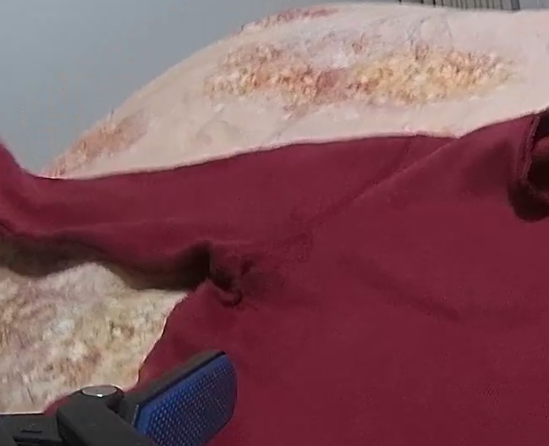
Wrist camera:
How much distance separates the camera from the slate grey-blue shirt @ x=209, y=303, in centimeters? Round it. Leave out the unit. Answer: not found
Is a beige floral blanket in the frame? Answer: yes
